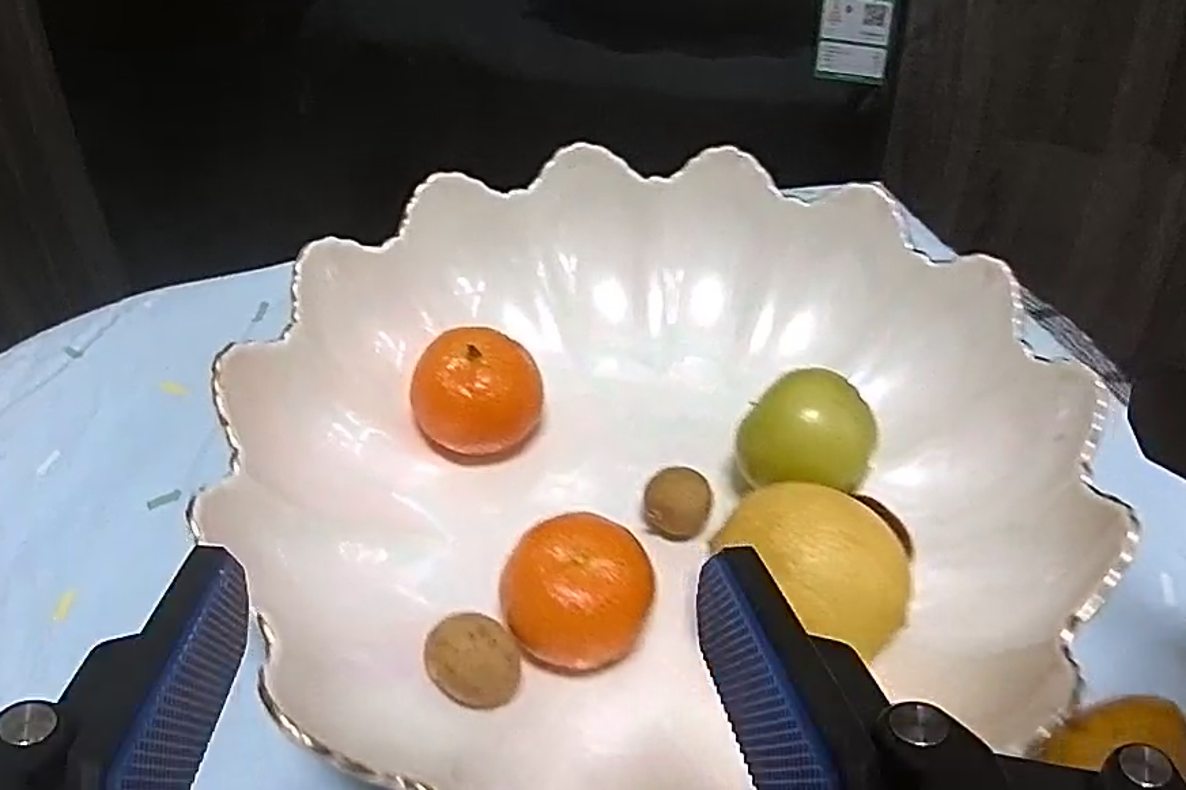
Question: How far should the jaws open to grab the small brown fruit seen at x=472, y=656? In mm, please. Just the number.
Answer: 27

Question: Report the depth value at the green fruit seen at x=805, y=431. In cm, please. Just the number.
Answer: 24.4

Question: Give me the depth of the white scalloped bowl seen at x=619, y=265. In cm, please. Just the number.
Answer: 34.3

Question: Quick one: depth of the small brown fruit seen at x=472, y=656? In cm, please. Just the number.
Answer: 21.8

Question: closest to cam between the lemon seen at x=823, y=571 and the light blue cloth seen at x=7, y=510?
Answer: lemon

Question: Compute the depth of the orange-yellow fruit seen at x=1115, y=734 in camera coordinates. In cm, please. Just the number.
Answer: 16.3

